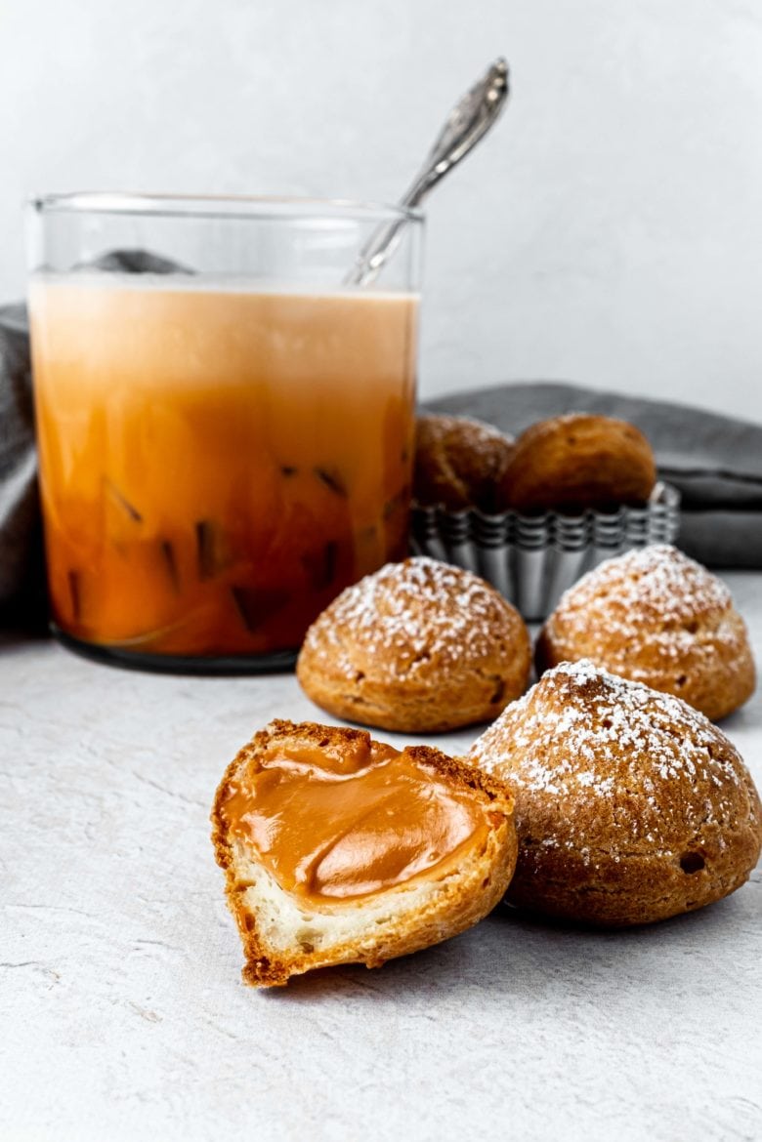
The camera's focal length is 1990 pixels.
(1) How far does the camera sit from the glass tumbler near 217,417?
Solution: 0.404 metres
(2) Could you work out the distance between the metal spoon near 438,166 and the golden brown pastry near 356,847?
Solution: 0.197 metres
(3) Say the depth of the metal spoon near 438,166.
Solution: 0.445 metres
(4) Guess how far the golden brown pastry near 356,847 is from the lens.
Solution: 0.300 metres
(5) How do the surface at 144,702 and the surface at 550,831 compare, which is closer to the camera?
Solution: the surface at 550,831
